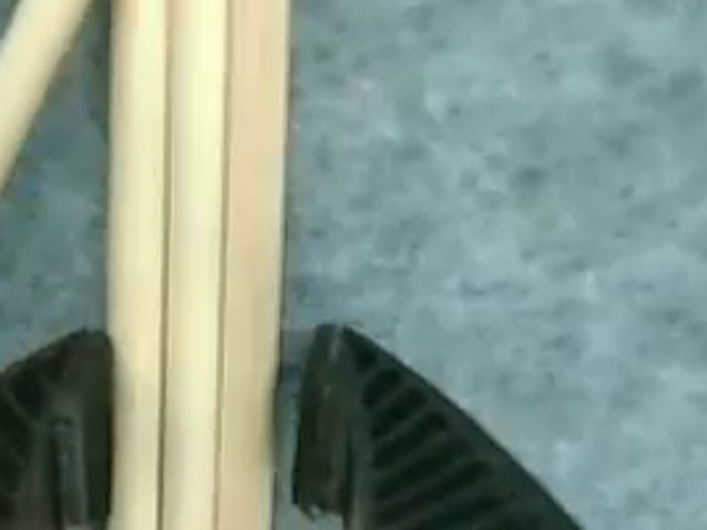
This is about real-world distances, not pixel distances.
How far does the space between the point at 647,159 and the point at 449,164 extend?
0.89 inches

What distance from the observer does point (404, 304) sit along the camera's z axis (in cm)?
14.4

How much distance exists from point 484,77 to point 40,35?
0.051 meters

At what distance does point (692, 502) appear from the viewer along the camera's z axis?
0.154 m

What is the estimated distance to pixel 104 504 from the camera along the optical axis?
0.416ft

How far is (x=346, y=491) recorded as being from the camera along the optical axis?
11.2 centimetres

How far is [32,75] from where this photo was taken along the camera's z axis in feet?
0.385

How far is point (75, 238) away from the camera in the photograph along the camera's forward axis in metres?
0.138

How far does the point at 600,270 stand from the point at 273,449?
0.144 ft

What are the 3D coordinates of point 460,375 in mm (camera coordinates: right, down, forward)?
(13, 13, 148)

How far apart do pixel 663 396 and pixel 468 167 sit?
3.7cm

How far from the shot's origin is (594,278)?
146 millimetres

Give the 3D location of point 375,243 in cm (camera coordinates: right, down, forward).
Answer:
(0.3, -0.3, 14.2)

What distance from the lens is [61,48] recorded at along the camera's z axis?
119 millimetres

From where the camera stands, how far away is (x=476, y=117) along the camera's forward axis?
139mm

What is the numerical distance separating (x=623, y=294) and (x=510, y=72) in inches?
1.18

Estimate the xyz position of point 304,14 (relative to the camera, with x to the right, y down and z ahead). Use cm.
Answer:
(-0.5, -2.9, 13.4)

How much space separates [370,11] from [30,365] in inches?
2.16
